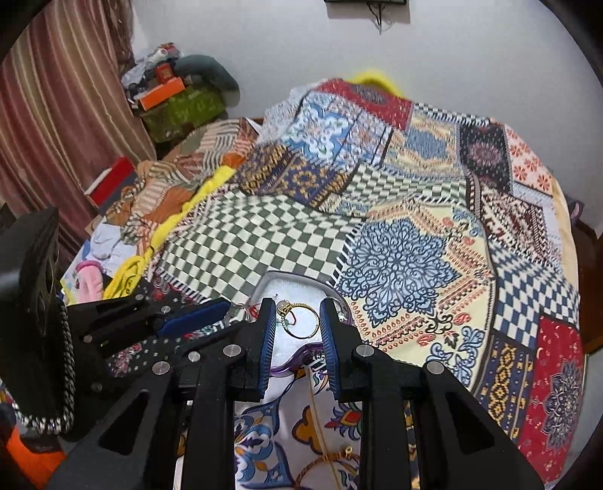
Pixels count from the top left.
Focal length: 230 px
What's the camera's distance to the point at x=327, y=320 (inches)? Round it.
Maybe 4 in.
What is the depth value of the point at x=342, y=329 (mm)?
Around 94 mm.
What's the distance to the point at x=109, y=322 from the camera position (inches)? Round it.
5 in from the camera.
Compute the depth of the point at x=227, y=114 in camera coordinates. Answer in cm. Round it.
150 cm from the camera.
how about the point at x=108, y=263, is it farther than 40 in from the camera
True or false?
False.
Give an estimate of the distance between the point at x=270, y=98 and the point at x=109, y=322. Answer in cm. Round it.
156 cm or so.
